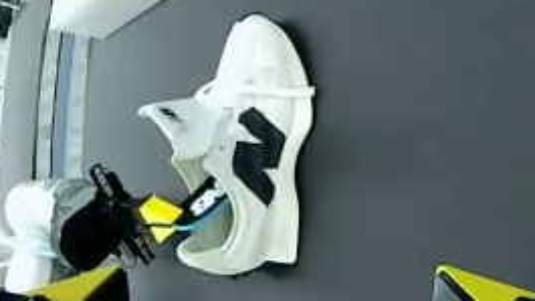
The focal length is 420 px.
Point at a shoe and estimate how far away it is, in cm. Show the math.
Position in the image: (237, 136)
Opposite edges: (174, 165), (307, 130)
Size in pixels = sqrt((307 - 174)**2 + (165 - 130)**2) = 138 px
Real size ~ 14.7 cm
Depth = focal length * real size / size in pixels = 420 * 14.7 / 138 = 44.7 cm
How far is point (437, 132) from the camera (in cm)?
35.8
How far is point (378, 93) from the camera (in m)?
0.404
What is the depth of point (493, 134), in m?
0.321
